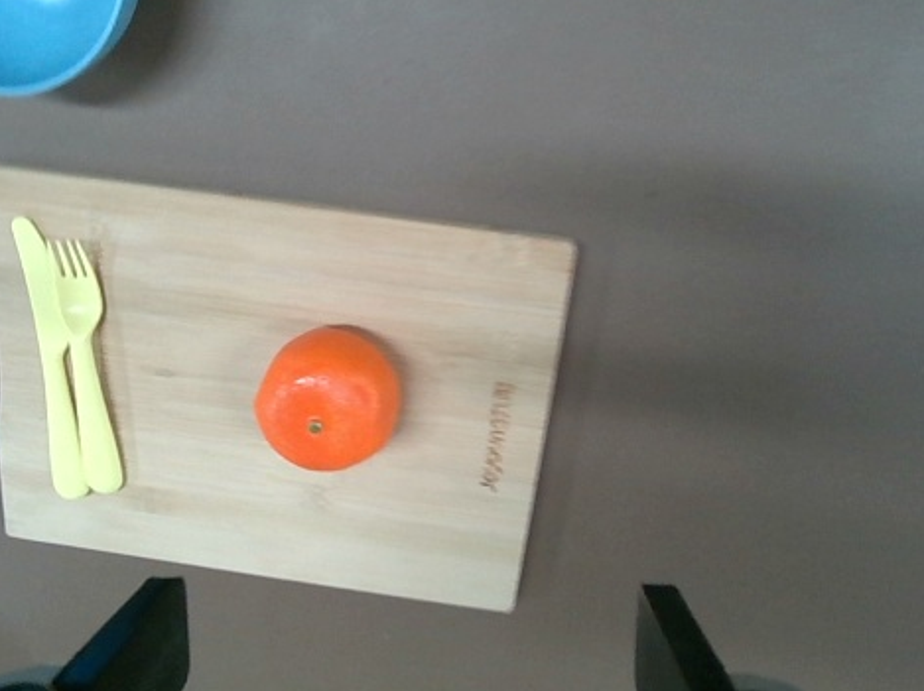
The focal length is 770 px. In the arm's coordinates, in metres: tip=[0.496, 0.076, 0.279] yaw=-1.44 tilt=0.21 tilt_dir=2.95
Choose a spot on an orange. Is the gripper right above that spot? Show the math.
Orange: pixel (330, 392)
Where the gripper would land: (474, 310)
Offset right in the image ≈ -0.071 m
Offset up in the image ≈ -0.029 m
Image right, in the arm's axes = (cos(yaw), sin(yaw)) = (cos(-1.44), sin(-1.44)) = (0.130, -0.991)
Image up, in the arm's axes = (-sin(yaw), cos(yaw)) = (0.991, 0.130)
Move = offset right · image right + offset up · image up = -0.071 · (0.130, -0.991) + (-0.029) · (0.991, 0.130) = (-0.038, 0.067) m
New position = tip + move = (0.496, 0.076) + (-0.038, 0.067) = (0.458, 0.143) m
Length of the move = √((-0.038)² + 0.067²) = 0.077 m
Lined up (within 0.02 m)? 0.077 ≥ 0.02, so no
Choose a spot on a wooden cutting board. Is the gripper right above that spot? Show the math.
Wooden cutting board: pixel (211, 278)
Where the gripper would land: (474, 310)
Offset right in the image ≈ -0.147 m
Offset up in the image ≈ 0.019 m
Image right, in the arm's axes = (cos(yaw), sin(yaw)) = (cos(-1.44), sin(-1.44)) = (0.130, -0.991)
Image up, in the arm's axes = (-sin(yaw), cos(yaw)) = (0.991, 0.130)
Move = offset right · image right + offset up · image up = -0.147 · (0.130, -0.991) + 0.019 · (0.991, 0.130) = (0.000, 0.148) m
New position = tip + move = (0.496, 0.076) + (0.000, 0.148) = (0.496, 0.224) m
Length of the move = √(0.000² + 0.148²) = 0.148 m
Lined up (within 0.02 m)? 0.148 ≥ 0.02, so no
